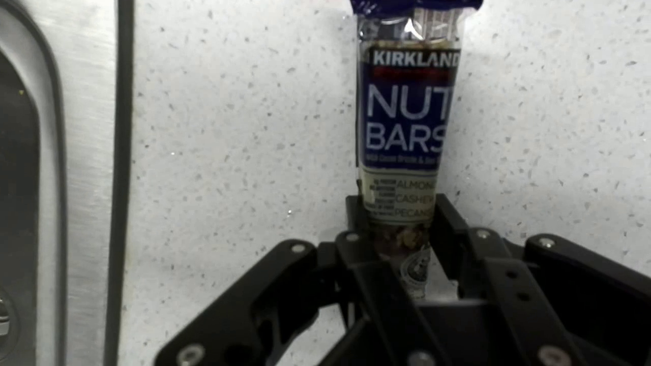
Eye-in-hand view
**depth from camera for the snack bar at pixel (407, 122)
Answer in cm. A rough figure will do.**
14 cm

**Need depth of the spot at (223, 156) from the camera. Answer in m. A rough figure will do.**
0.18 m

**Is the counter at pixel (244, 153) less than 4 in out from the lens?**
No

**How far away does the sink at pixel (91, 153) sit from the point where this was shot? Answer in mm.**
186 mm

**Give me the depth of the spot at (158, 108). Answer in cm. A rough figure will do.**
18 cm

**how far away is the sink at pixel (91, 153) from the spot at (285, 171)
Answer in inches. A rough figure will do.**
4 in

